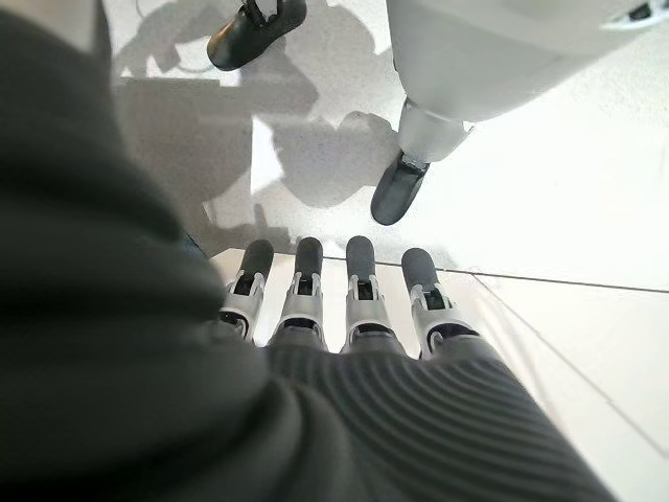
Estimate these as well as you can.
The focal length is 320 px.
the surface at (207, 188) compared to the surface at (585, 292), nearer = the surface at (585, 292)
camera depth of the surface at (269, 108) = 0.599 m
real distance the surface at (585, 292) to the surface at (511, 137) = 0.261 m
